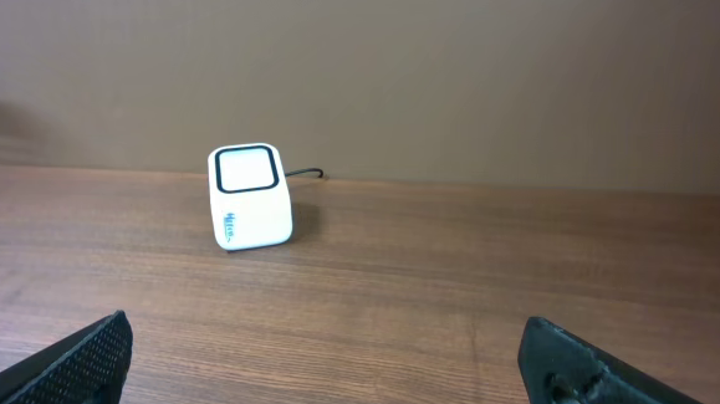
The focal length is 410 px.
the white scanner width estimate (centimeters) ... 9
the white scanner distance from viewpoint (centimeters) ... 46
